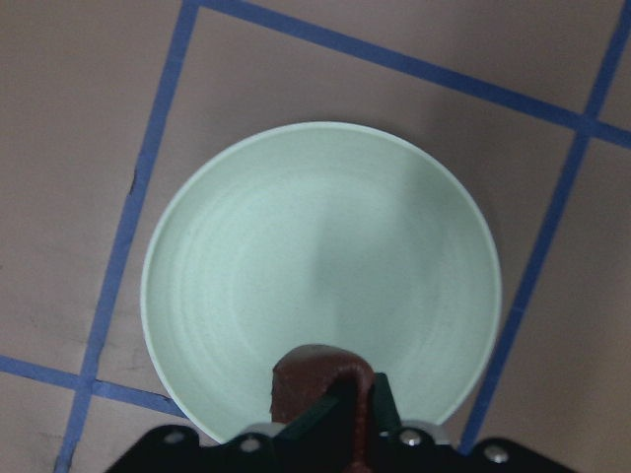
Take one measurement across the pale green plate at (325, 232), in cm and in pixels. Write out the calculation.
Physical span ≈ 19.8 cm
Opposite edges: (141, 292), (497, 262)
Span in pixels = √((497 − 141)² + (292 − 262)²) = 357 px
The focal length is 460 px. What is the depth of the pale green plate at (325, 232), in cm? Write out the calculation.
Distance from the camera = focal length × physical span / span in pixels = 460 × 19.8 / 357 = 25.5 cm
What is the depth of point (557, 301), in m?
0.285
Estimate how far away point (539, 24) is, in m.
0.265
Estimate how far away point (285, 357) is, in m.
0.168
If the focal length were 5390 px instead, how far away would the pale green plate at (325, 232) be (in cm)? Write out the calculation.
Distance from the camera = focal length × physical span / span in pixels = 5390 × 19.8 / 357 = 298.9 cm
